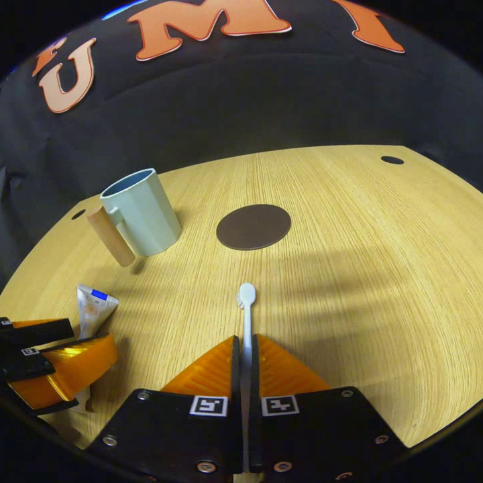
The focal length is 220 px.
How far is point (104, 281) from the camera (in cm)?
22.0
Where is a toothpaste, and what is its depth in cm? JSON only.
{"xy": [98, 304], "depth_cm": 15.6}
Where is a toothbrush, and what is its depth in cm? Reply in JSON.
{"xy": [247, 290], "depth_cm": 16.2}
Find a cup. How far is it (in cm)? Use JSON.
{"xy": [137, 227], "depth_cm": 20.5}
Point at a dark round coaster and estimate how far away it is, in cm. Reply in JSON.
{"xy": [253, 227], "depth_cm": 23.1}
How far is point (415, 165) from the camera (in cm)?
28.2
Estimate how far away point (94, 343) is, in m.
0.110
